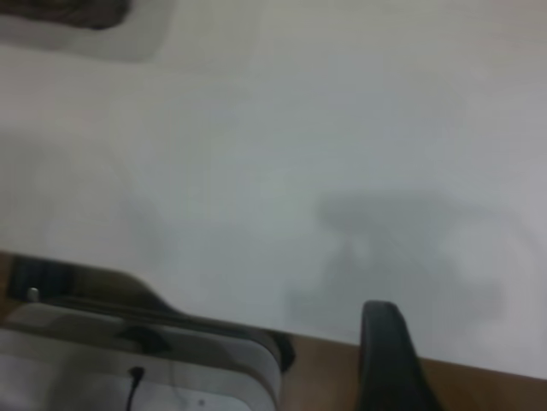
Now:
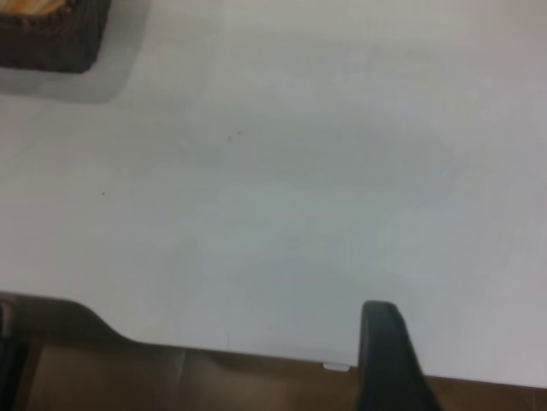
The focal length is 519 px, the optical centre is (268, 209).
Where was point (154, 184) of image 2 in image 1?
[198, 155]
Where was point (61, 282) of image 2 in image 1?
[114, 255]
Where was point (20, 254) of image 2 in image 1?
[72, 226]
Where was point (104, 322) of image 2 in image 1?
[157, 294]
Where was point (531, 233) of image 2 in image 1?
out of view
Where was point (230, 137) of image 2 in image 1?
[278, 102]
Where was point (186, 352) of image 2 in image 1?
[235, 324]
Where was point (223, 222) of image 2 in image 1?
[270, 198]
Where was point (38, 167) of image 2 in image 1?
[80, 135]
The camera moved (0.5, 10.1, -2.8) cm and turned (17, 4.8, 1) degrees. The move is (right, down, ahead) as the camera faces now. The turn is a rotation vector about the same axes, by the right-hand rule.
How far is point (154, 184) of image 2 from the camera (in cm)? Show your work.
Same point in image 1: (198, 155)
Lens distortion: small
Corrected for the turn = (198, 155) rotated by (-17, -4.8, -1) degrees = (152, 313)
Parallax in y = 313 - 184 = 129 px
Pixels from centre = 313 - 209 = 104 px
Depth = (focal length * move down - pixels from centre * move ahead) / parallax = (519 * 10.1 - 104 * (-2.8)) / 129 = (5241.9 - (-291.2)) / 129 = 5533.1 / 129 = 42.9 cm
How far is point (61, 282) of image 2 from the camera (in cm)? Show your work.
Same point in image 1: (114, 255)
Lens distortion: small
Corrected for the turn = (114, 255) rotated by (-17, -4.8, -1) degrees = (53, 427)
Parallax in y = 427 - 282 = 145 px
Pixels from centre = 427 - 209 = 218 px
Depth = (focal length * move down - pixels from centre * move ahead) / parallax = (519 * 10.1 - 218 * (-2.8)) / 145 = (5241.9 - (-610.4)) / 145 = 5852.3 / 145 = 40.4 cm
